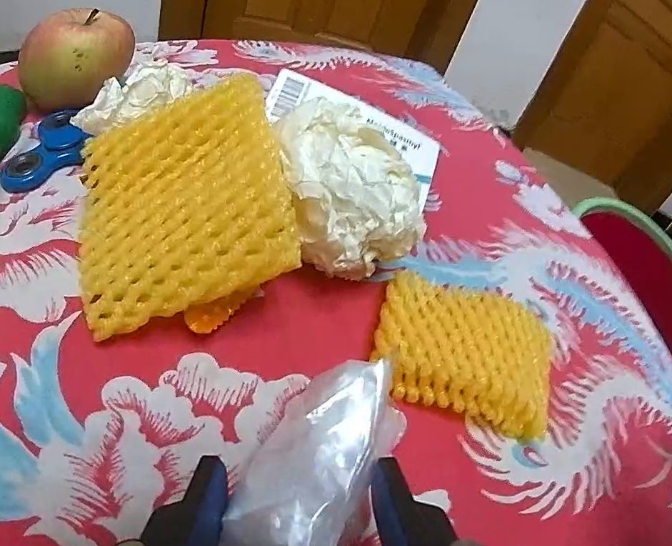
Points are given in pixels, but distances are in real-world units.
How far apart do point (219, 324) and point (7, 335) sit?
8.3 cm

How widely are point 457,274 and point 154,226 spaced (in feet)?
0.464

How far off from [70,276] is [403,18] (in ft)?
5.497

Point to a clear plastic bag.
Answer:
(316, 491)

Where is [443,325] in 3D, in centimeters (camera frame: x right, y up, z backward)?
(4.1, -1.9, -16.4)

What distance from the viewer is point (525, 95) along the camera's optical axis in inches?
57.50

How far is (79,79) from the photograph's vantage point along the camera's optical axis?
0.202 meters

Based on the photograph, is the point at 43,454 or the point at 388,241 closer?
the point at 43,454

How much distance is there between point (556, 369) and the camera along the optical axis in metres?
0.191

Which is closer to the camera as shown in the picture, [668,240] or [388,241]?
[388,241]

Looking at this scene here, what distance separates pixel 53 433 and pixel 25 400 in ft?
0.056

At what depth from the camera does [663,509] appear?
0.154 metres

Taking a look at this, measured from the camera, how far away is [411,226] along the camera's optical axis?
0.525ft

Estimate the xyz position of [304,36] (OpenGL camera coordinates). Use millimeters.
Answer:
(-103, 931, -1540)

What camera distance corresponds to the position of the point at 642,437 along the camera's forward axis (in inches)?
7.08

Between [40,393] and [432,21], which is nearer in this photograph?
[40,393]

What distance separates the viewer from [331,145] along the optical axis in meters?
0.151

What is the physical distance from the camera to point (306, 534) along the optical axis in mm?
90
